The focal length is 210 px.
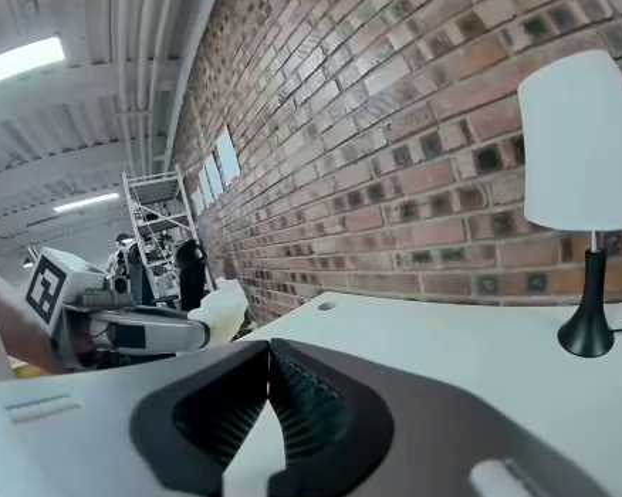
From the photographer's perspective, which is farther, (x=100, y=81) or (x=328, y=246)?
(x=100, y=81)

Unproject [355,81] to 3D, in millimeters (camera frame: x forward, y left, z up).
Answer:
(462, -130, 417)

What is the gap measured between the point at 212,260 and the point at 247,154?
53.86 inches

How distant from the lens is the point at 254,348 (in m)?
0.094

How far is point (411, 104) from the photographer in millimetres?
401

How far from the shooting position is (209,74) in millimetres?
985

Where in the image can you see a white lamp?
[597,146]

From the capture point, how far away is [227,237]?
143.4 cm

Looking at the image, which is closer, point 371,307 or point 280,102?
point 371,307

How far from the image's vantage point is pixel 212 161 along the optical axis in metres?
1.280

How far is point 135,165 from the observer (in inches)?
100.35

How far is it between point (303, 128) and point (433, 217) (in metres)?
0.472

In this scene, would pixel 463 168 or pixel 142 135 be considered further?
pixel 142 135

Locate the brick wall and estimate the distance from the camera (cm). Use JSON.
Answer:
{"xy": [423, 90], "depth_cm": 37.0}

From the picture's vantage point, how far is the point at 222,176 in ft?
4.022

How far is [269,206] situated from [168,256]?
1744 mm

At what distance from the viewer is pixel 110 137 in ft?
6.806

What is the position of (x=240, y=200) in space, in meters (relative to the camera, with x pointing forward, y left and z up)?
(1.120, 0.385, 0.265)

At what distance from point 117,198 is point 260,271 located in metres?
3.921
